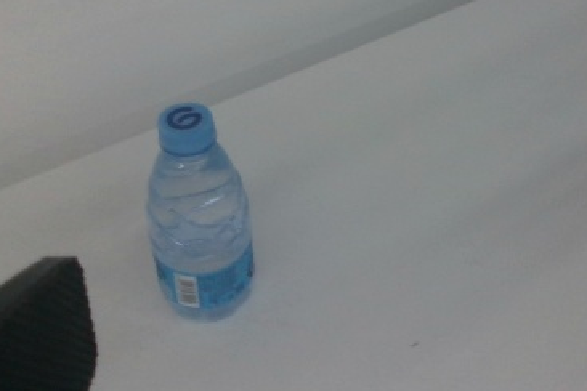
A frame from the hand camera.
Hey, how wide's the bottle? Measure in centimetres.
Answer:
6.1 centimeters
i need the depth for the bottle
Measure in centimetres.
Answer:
44.4 centimeters
